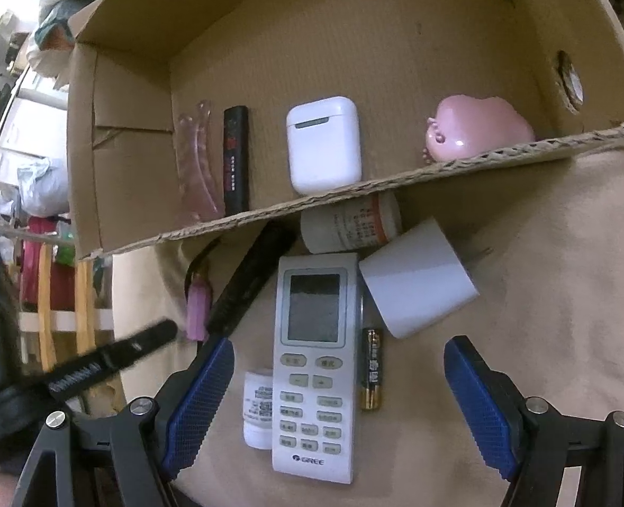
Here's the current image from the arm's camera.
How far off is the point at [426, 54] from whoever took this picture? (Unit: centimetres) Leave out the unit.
14.3
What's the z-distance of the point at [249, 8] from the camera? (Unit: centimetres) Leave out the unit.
19.6
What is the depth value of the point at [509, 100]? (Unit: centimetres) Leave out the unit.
12.5
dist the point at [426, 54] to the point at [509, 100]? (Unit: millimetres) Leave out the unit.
51
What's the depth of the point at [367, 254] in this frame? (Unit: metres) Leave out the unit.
0.161
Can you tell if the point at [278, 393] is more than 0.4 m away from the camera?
no
